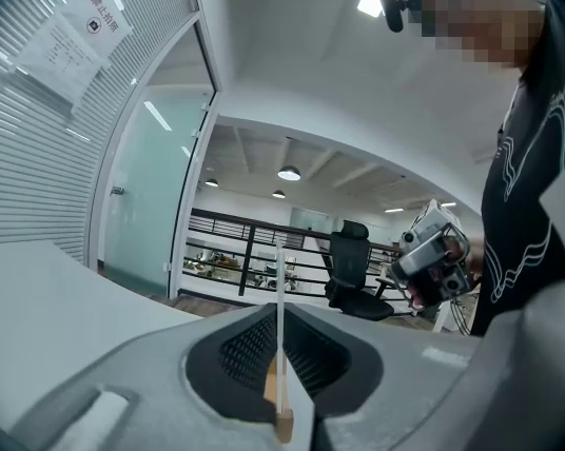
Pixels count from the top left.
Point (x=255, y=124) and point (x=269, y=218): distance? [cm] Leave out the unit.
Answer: 419.8
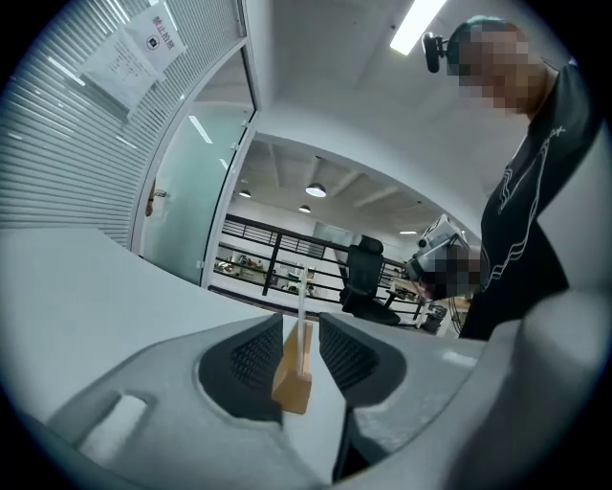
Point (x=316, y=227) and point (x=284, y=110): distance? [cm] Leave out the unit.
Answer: 476.3
